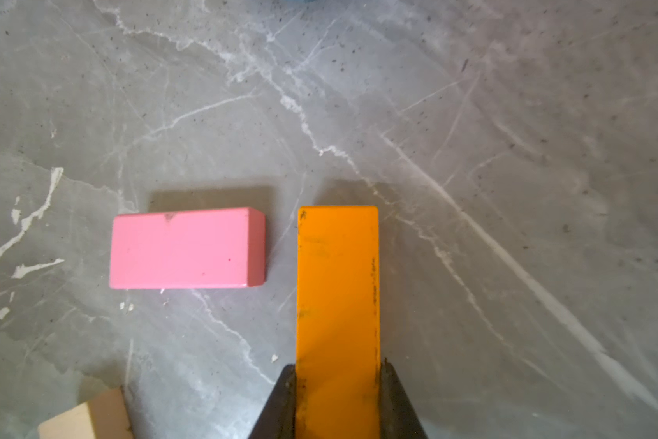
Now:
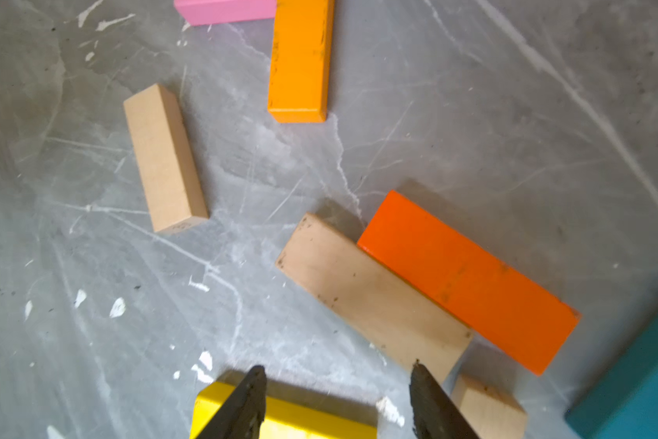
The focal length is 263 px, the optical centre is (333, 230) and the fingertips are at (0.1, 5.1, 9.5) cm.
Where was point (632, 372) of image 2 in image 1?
out of view
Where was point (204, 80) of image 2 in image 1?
[158, 364]
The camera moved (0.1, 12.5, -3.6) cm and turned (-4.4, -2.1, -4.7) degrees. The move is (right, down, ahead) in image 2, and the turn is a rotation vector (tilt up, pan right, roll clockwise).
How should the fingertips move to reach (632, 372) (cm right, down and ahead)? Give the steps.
Match in image 1: out of view, so can't triangulate
Depth by eye ≈ 10.6 cm
Right of the camera ≈ 12.1 cm
Down from the camera ≈ 5.4 cm
Offset = (right, down, depth) - fingertips = (12.1, 5.4, 10.6) - (0.1, 5.1, 9.5) = (12.0, 0.3, 1.1) cm
Between the fingers? no
